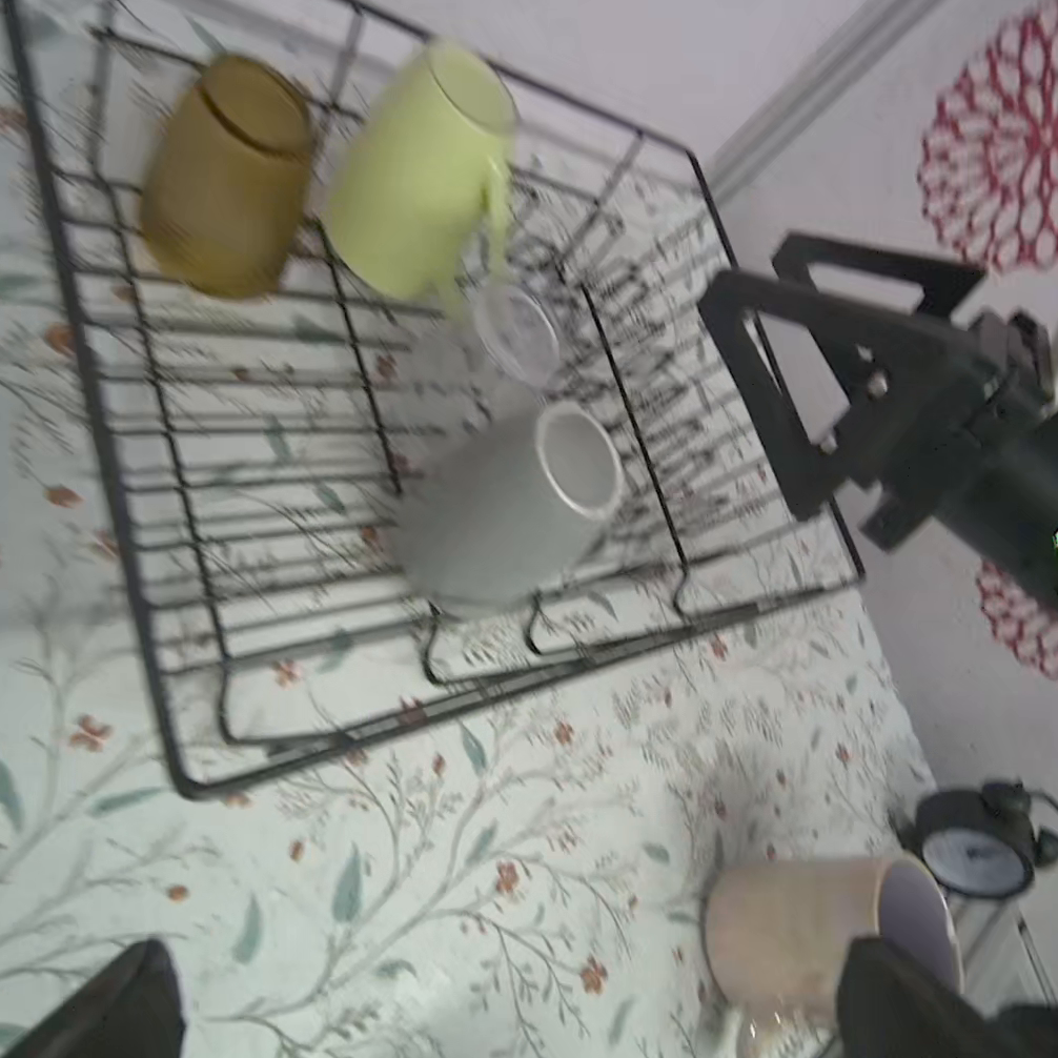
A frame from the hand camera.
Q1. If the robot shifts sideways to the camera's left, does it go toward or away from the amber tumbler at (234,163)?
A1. toward

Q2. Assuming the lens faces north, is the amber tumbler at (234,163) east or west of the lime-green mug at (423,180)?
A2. west

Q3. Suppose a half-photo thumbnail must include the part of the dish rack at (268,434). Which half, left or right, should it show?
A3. left

